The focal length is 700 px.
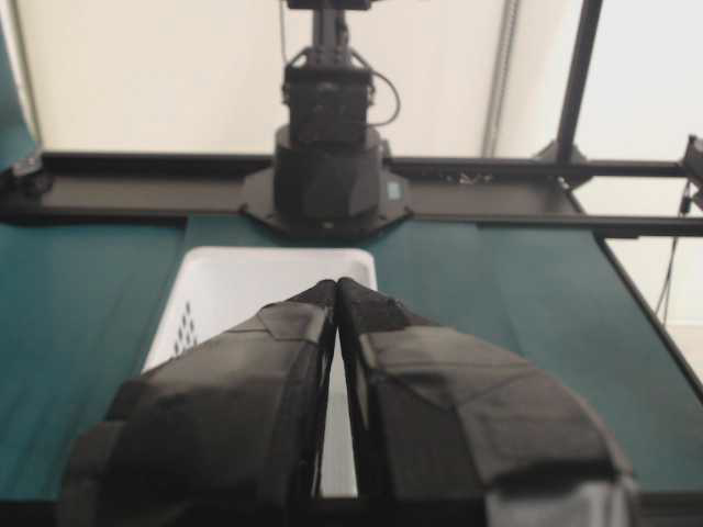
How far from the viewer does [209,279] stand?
518mm

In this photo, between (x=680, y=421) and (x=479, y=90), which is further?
(x=479, y=90)

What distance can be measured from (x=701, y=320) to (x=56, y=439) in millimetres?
1821

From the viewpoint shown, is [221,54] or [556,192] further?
[221,54]

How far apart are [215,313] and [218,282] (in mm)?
26

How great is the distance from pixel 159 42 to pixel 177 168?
0.557 meters

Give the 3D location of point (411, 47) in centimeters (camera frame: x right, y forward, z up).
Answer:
(14.9, 143.7, 43.6)

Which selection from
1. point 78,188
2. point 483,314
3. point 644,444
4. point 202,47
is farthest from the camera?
point 202,47

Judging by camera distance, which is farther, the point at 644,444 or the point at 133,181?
the point at 133,181

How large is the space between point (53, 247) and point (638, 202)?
4.354ft

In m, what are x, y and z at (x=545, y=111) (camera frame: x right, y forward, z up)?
(0.455, 1.538, 0.326)

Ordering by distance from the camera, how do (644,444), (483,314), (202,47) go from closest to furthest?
(644,444) < (483,314) < (202,47)

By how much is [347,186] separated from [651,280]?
1351 mm

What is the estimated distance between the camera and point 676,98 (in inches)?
61.51

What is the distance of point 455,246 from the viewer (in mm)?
764

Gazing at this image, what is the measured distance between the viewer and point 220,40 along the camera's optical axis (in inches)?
53.82

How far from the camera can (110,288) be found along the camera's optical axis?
26.81 inches

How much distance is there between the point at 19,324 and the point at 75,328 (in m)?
0.053

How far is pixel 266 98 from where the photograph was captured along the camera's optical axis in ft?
4.717

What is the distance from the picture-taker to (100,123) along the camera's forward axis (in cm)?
146.6

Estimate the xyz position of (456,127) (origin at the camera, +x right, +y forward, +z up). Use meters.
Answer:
(0.258, 1.535, 0.289)

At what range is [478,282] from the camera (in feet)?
2.296

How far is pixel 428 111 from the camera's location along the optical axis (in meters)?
1.512
